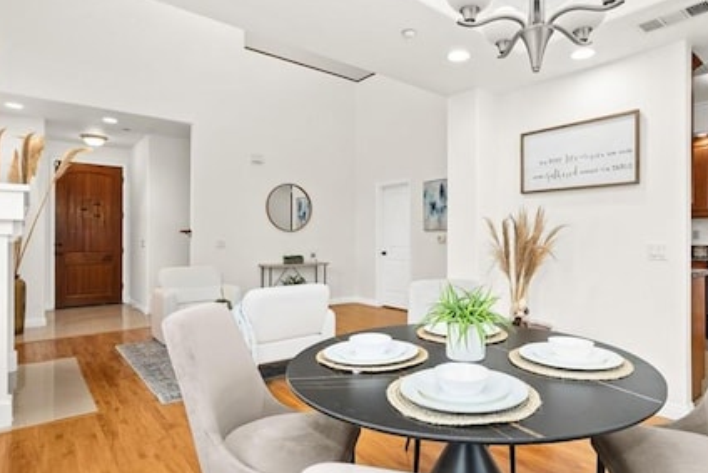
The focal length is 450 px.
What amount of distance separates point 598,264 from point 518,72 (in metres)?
1.59

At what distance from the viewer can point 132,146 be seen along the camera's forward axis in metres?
7.92

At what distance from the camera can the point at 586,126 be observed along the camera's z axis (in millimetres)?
3131

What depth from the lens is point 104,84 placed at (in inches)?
226

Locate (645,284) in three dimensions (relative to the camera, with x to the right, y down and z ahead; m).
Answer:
(1.98, 0.33, 2.78)

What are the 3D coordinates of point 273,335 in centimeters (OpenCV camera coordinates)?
(-56, 72, 336)

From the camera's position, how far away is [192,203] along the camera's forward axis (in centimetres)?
644

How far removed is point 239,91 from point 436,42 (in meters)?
4.52

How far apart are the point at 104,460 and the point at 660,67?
3980mm

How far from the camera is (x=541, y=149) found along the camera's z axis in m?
3.45

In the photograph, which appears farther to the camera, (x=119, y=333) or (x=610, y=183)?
(x=119, y=333)

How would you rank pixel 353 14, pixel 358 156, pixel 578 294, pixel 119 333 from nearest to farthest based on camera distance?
pixel 353 14
pixel 578 294
pixel 119 333
pixel 358 156

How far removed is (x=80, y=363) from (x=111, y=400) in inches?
47.9

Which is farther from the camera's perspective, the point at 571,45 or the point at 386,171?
the point at 386,171

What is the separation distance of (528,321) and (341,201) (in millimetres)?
4823

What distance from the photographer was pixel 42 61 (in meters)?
5.42

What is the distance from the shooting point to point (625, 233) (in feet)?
9.52

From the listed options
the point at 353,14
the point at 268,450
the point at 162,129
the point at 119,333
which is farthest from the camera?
the point at 162,129

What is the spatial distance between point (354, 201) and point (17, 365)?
4.99 metres

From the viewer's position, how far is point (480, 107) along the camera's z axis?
3.77 metres

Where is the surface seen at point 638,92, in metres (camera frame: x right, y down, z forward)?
(1.95, -0.98, 2.82)

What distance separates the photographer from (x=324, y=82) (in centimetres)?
755
